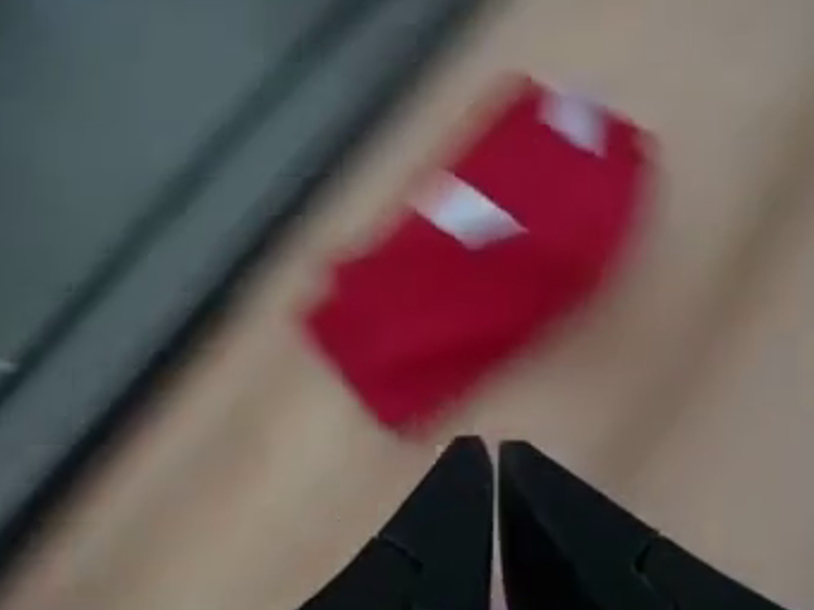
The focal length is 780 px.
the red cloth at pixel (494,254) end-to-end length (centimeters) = 23.5
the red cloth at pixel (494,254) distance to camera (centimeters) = 42.1
